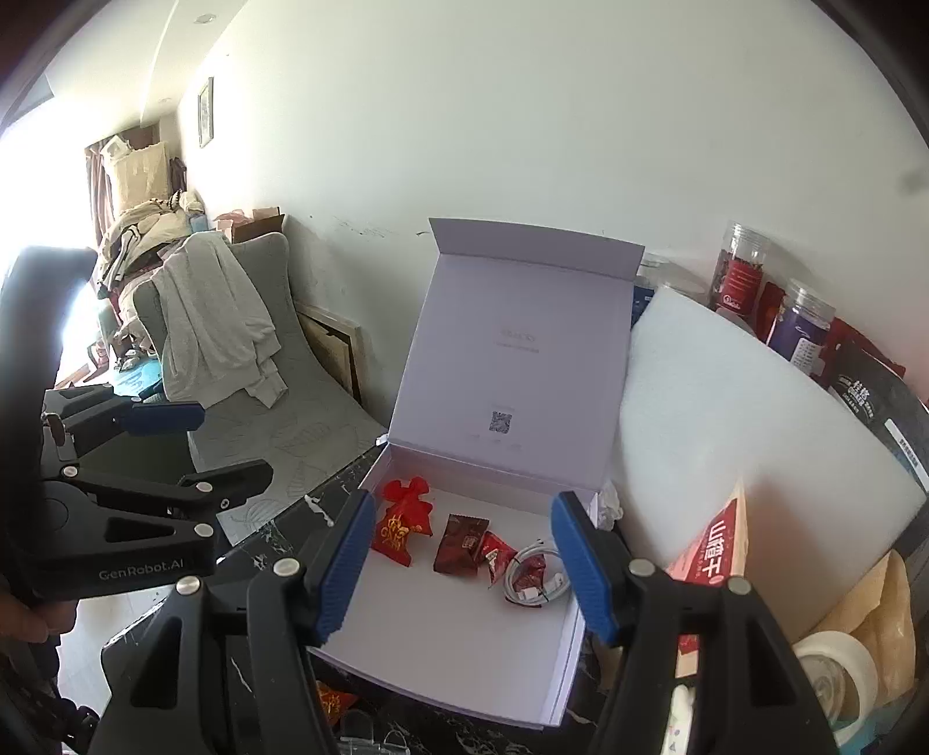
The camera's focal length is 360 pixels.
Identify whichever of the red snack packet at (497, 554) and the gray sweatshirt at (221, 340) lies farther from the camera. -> gray sweatshirt
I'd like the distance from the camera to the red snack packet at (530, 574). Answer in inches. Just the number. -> 11.4
